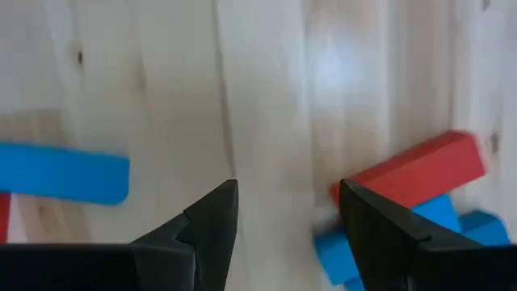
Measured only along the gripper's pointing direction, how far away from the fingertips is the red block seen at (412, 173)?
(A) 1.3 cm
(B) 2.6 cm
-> (B) 2.6 cm
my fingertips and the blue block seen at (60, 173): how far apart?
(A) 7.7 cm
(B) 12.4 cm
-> (B) 12.4 cm
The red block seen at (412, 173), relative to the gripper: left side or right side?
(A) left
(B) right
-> (B) right
